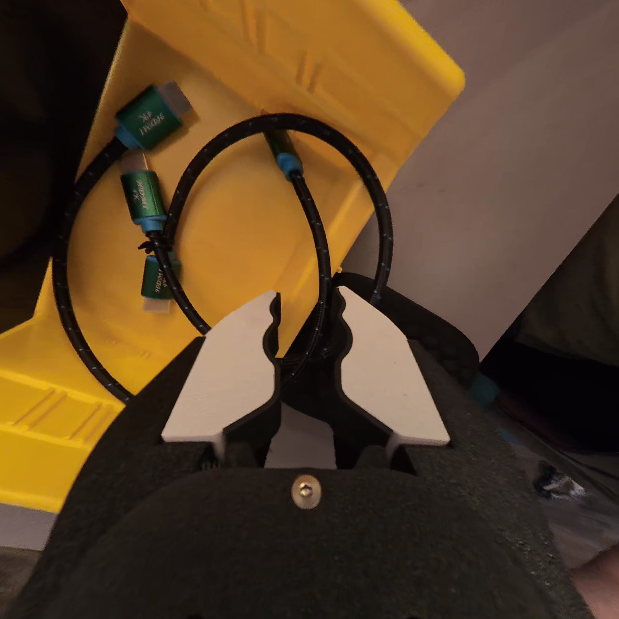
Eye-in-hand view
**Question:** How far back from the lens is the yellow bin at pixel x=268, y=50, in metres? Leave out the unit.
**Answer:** 0.102

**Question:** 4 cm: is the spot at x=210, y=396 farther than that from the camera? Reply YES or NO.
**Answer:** YES.

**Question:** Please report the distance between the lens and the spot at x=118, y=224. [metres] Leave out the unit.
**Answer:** 0.163

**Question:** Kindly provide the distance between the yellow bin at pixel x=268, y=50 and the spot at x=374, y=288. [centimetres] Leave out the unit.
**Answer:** 10.7

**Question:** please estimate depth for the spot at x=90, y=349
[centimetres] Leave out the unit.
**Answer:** 17.6

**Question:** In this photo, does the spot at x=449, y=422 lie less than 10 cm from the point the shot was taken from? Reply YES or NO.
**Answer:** YES.

